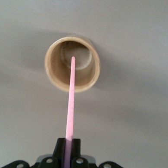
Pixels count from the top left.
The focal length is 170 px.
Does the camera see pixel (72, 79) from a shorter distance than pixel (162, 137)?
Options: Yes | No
Yes
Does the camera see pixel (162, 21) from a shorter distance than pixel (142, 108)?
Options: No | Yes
Yes
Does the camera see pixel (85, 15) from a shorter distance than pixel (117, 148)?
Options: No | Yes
Yes
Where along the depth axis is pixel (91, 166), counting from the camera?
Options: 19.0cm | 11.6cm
11.6cm
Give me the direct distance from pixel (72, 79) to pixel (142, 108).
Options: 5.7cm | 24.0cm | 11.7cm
24.0cm
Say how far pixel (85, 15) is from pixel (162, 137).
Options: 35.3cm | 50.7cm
35.3cm
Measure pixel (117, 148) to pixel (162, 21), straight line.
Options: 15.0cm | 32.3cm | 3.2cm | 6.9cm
32.3cm
